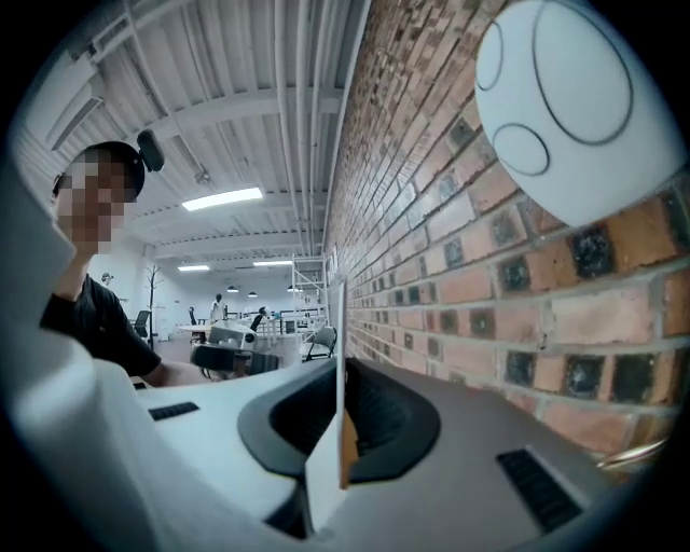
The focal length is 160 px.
please estimate depth for the spot at pixel column 312, row 305
(A) 3.2 m
(B) 6.0 m
(A)
please estimate depth for the spot at pixel column 303, row 301
(A) 0.8 m
(B) 3.3 m
(C) 6.8 m
(D) 1.6 m
(B)
please estimate depth for the spot at pixel column 308, row 215
(A) 2.8 m
(B) 1.3 m
(A)
please estimate depth for the spot at pixel column 223, row 196
(A) 5.3 m
(B) 1.7 m
(C) 3.0 m
(B)
please estimate depth for the spot at pixel column 219, row 263
(A) 4.3 m
(B) 7.7 m
(A)
